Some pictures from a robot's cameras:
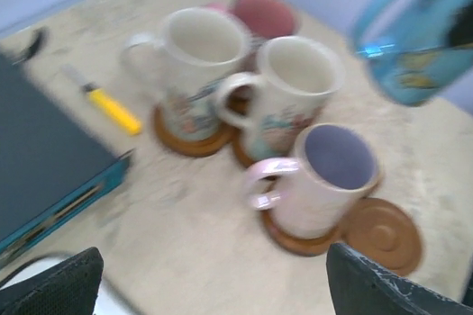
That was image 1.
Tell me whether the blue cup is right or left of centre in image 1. right
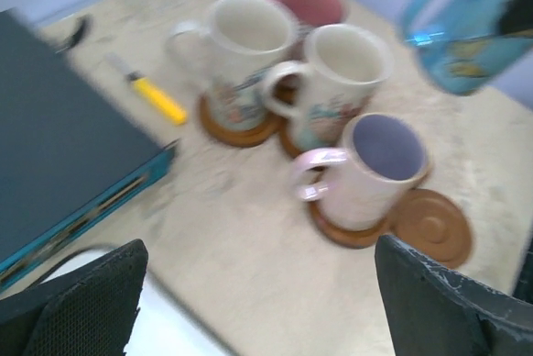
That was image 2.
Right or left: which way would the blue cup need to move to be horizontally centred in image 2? left
